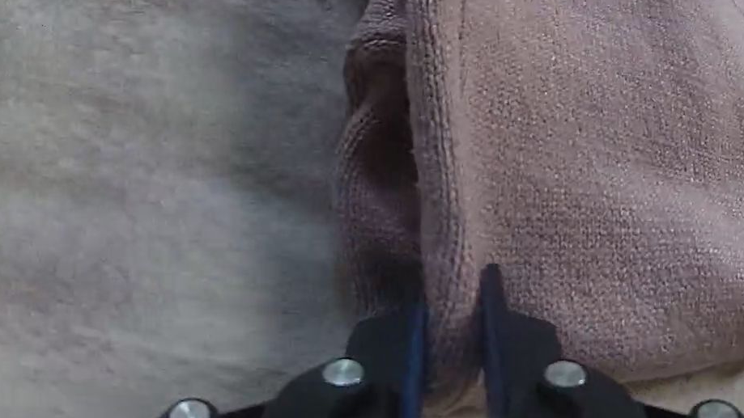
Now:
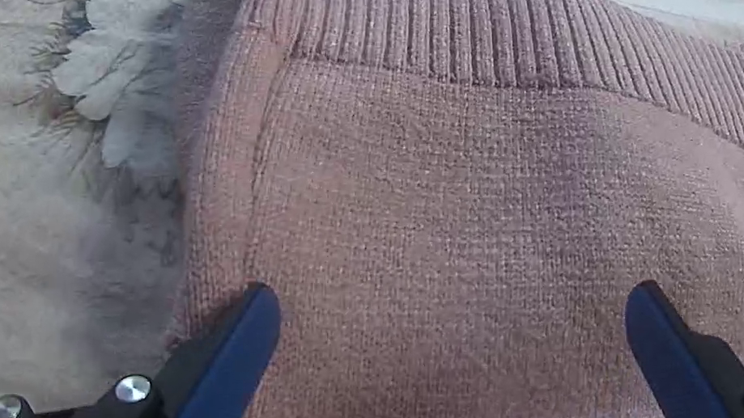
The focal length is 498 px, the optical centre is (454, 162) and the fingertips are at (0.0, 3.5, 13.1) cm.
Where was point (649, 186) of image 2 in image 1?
[714, 25]
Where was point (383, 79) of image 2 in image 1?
out of view
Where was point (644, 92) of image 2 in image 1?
out of view
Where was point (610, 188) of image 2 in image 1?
[691, 16]
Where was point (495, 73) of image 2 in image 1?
out of view
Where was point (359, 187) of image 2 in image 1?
out of view
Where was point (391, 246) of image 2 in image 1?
[548, 6]
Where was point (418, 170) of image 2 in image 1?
out of view
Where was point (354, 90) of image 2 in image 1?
out of view
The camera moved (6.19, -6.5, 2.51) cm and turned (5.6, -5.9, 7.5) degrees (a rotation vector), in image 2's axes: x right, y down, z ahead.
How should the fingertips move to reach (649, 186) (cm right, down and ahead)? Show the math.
Match in image 1: (714, 25)
Lens distortion: too large to triangulate
Depth ≈ 17.4 cm
Right of the camera ≈ 7.2 cm
Down from the camera ≈ 0.9 cm
From the fingertips = (right, down, depth) − fingertips = (7.2, 0.9, 17.4) − (0.0, 3.5, 13.1) = (7.2, -2.6, 4.3) cm
Would closing now pinch that exact spot? no
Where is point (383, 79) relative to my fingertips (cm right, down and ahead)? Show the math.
Match in image 1: out of view, so can't triangulate
Depth ≈ 17.3 cm
Right of the camera = (x − centre x) × depth / focal length = (383 − 454) × 17.3 / 498 = -2.5 cm
Down from the camera = (y − centre y) × depth / focal length = (79 − 162) × 17.3 / 498 = -2.9 cm
From the fingertips = (right, down, depth) − fingertips = (-2.5, -2.9, 17.3) − (0.0, 3.5, 13.1) = (-2.5, -6.4, 4.2) cm
Would closing now pinch that exact spot? no
